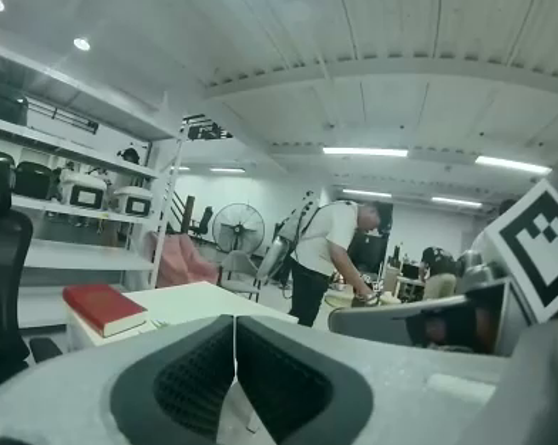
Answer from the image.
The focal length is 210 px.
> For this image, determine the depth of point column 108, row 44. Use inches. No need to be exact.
Estimated at 50 in.
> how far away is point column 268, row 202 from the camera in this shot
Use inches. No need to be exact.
It's roughly 199 in from the lens.
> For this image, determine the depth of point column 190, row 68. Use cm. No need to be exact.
Point column 190, row 68 sits about 208 cm away.
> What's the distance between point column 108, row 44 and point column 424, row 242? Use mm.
Just about 6494 mm.
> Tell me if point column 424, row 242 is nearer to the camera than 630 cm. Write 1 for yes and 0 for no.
1
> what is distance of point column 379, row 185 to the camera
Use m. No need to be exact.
It's roughly 4.95 m from the lens.
